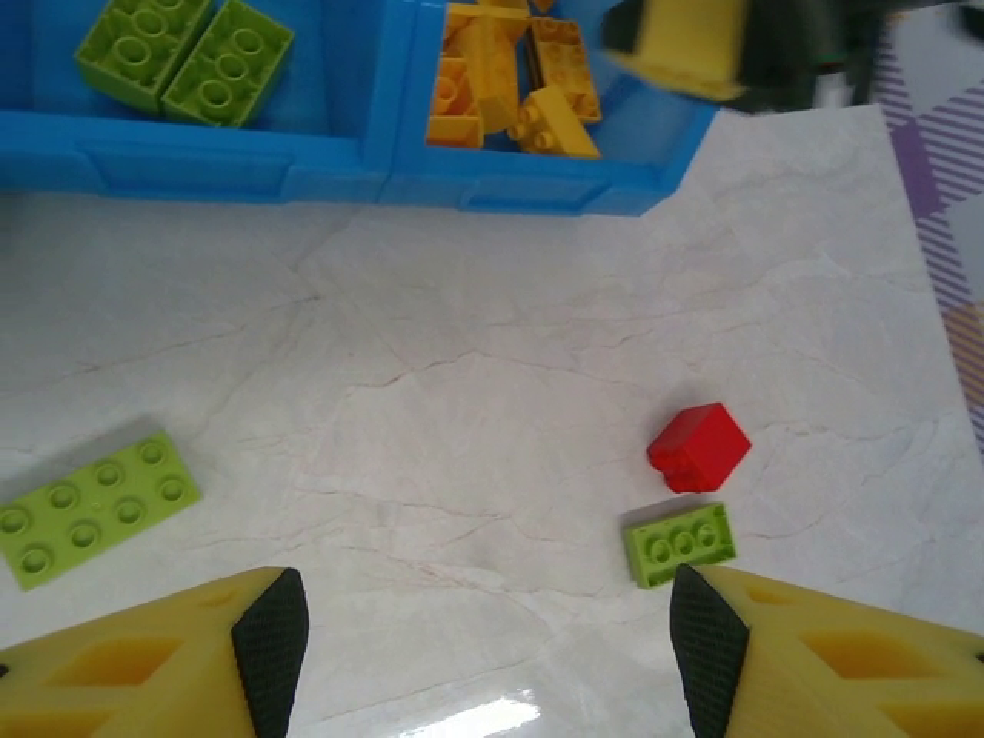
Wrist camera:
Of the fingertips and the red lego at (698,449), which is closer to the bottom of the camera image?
The fingertips are nearer the bottom of the camera image than the red lego at (698,449).

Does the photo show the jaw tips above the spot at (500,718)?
Yes.

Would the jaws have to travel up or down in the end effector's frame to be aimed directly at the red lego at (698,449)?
You'd move down.

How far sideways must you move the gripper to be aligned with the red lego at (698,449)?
11.3 centimeters to the right, more or less.

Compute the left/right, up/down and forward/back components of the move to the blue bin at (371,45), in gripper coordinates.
It's 4.3 centimeters to the left, 8.4 centimeters up and 19.1 centimeters forward in the gripper's frame.

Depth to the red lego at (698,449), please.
Depth: 31.7 centimeters.

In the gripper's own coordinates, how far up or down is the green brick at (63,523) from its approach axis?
Shift 7.3 centimeters down.

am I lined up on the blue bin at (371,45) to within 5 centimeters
no

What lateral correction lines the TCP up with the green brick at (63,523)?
Probably 15.3 centimeters to the left.

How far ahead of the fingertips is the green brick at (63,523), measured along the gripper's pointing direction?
Around 10.4 centimeters to go.

